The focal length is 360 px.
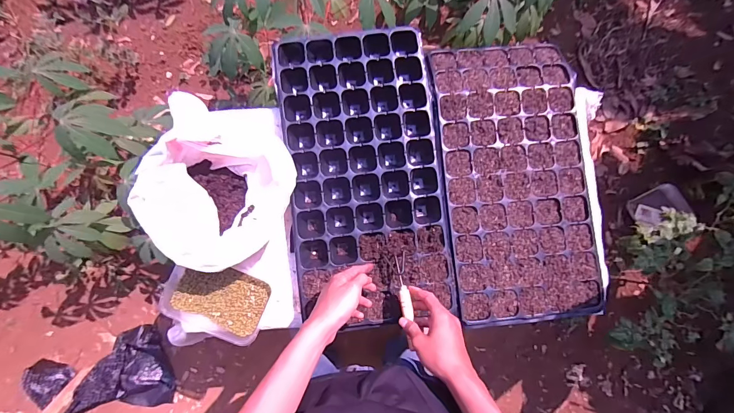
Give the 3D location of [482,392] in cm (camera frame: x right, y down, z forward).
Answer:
(14.1, 22.8, 44.0)

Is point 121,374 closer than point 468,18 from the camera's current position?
No

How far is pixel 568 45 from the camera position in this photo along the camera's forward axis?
1.485 meters

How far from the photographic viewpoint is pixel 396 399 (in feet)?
1.483

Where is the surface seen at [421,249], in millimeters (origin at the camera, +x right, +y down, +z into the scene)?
(97, 76, 634)

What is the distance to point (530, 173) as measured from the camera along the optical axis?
0.662m

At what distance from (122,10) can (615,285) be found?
2329 mm

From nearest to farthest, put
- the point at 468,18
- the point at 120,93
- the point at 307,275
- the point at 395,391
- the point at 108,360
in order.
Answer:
the point at 395,391, the point at 307,275, the point at 468,18, the point at 108,360, the point at 120,93

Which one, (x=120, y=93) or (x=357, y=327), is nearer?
(x=357, y=327)

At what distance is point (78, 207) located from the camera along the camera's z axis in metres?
0.917

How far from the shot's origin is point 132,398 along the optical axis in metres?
1.290

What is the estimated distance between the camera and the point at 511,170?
2.165 ft

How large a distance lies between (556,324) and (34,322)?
1951 mm

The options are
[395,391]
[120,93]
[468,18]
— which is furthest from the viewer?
[120,93]

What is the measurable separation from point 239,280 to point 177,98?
422 millimetres

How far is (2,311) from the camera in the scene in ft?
4.139

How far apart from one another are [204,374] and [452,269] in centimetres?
115.0

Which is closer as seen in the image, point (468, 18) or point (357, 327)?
point (357, 327)

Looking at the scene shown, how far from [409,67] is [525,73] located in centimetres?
22.0

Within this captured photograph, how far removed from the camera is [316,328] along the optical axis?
0.466m

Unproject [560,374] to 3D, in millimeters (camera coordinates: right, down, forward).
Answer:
(796, 691, 1478)

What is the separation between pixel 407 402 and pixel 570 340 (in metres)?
1.288

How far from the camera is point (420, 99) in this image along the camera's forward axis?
2.196 ft
